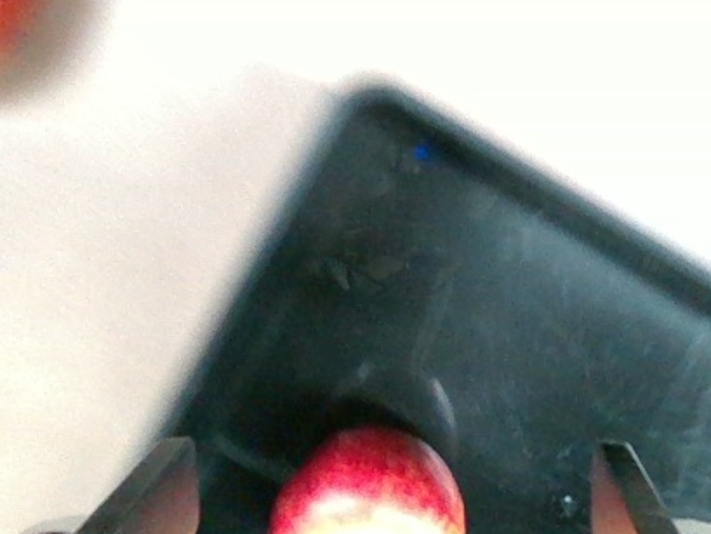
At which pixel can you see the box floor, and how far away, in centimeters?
[623, 303], 27.8 centimeters

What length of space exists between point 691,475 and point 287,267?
20.1 centimetres

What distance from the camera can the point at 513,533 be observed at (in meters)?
0.307

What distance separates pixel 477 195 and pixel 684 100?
0.094 metres

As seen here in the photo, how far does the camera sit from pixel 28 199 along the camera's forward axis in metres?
0.305

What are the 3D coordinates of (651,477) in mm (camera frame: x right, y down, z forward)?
(132, 94, 293)

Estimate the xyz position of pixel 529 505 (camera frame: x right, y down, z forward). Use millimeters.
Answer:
(79, 107, 303)

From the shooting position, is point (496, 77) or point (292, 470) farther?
point (292, 470)

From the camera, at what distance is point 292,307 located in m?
0.298

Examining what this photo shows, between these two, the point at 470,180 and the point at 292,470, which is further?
the point at 292,470

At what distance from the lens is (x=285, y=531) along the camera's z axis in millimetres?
253

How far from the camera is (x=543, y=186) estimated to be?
0.879 feet

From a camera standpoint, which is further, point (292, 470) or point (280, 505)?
point (292, 470)

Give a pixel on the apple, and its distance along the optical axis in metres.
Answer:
(369, 529), 0.242 metres

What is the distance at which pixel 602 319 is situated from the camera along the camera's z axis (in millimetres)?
281

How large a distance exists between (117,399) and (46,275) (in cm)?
6.3

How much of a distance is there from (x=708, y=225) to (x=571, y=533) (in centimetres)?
15.1

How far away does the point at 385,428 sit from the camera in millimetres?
298

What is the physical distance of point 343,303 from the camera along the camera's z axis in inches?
11.60
